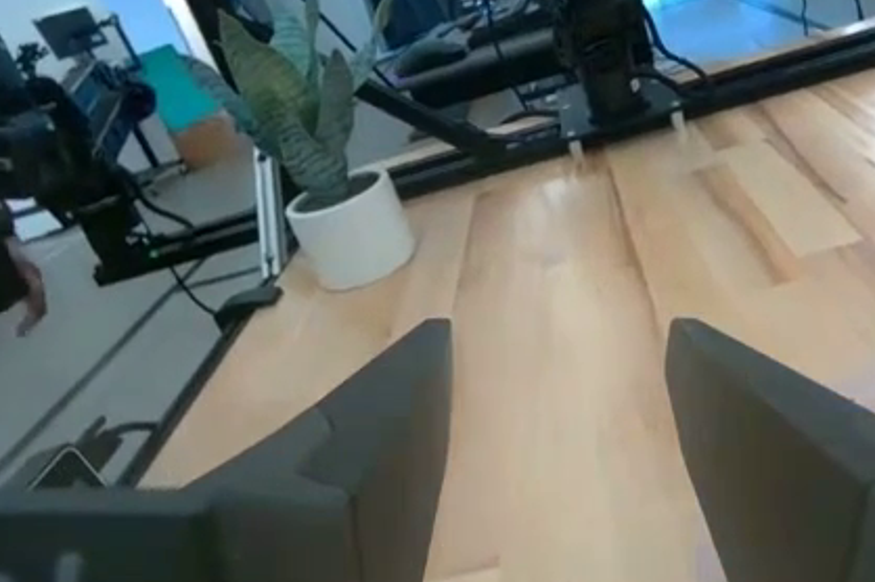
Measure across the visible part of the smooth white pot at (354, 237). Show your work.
Real span ≈ 9.2 cm
Opposite edges: (303, 252), (403, 210)
Apparent span = √((403 − 303)² + (252 − 210)²) = 108 px
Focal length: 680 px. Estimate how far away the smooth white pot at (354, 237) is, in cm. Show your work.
Depth = focal length × real span / apparent span = 680 × 9.2 / 108 = 57.9 cm
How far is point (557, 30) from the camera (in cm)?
68.3
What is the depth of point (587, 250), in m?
0.513
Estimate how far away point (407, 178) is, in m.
0.738
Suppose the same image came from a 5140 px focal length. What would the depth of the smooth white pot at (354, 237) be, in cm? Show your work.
Depth = focal length × real span / apparent span = 5140 × 9.2 / 108 = 437.9 cm
